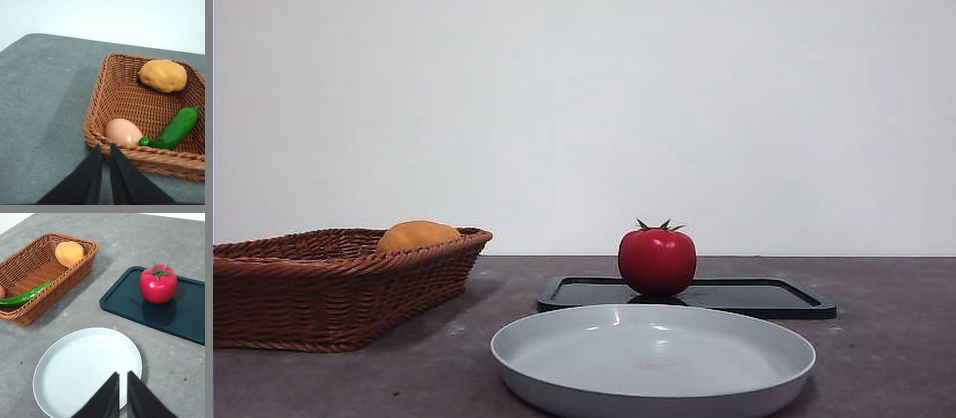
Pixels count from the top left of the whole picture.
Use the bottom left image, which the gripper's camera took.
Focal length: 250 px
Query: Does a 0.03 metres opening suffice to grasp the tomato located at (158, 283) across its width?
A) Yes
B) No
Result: B
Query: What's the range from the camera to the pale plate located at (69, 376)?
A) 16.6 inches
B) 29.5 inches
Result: A
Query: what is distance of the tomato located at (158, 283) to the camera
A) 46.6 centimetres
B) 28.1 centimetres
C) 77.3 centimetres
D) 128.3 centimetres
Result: A
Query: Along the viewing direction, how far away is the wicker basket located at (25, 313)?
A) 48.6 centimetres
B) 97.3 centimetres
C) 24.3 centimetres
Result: A
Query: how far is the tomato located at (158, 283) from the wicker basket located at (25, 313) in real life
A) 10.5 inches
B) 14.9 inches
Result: A
